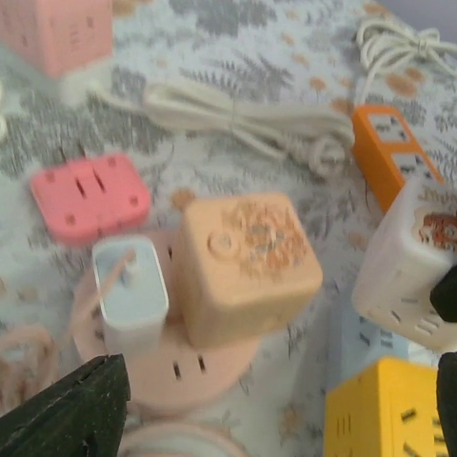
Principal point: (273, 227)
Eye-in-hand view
Q: Give the plug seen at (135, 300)'s location relative to the fingertip point as (x, y, z) in meters; axes follow the camera with x right, y down, z forward.
A: (-0.060, -0.004, 0.078)
